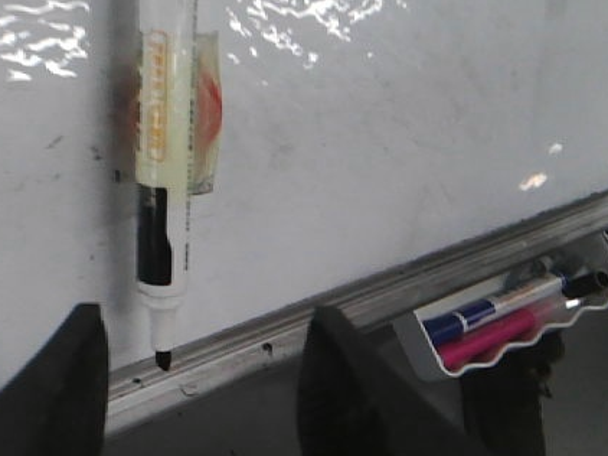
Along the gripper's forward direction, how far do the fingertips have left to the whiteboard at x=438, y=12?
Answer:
Approximately 0.163 m.
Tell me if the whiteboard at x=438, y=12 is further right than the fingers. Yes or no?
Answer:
Yes.
